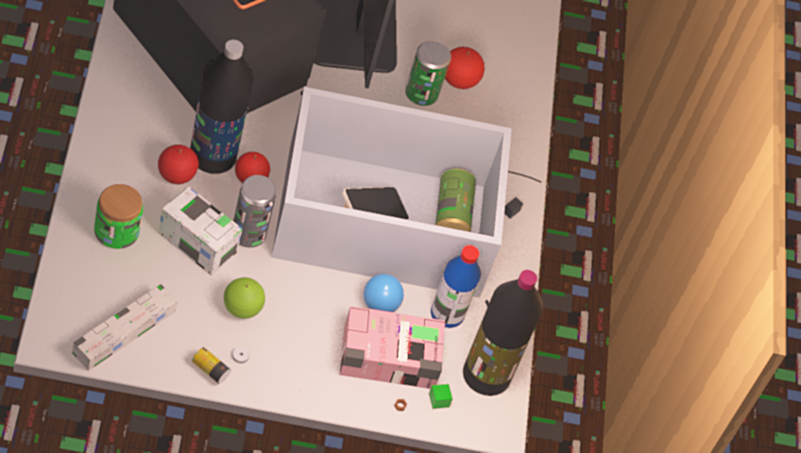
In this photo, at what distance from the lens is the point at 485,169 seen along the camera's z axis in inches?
154.73

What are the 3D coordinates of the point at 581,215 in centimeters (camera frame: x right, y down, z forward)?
(40.3, -2.4, 476.1)

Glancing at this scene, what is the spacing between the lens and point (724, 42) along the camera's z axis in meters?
4.05

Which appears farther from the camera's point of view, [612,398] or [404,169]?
[612,398]

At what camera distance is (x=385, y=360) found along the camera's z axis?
143.41 inches

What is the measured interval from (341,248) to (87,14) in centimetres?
133.4

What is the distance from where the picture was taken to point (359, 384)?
12.073 feet

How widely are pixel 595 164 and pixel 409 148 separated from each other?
1.04 m

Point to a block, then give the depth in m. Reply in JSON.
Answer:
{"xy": [513, 208], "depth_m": 3.930}

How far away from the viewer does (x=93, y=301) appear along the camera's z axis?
367.4 centimetres

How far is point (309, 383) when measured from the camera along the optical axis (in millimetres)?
3662

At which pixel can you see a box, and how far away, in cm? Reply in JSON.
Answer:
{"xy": [124, 327], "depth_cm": 361.3}

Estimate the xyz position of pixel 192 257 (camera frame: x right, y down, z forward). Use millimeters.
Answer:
(-365, 54, 3752)

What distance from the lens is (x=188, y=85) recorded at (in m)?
3.93

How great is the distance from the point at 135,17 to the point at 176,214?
1.543ft

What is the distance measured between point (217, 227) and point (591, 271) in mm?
1215

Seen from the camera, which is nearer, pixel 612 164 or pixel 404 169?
pixel 404 169

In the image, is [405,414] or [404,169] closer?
[405,414]

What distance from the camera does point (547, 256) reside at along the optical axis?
15.350 feet
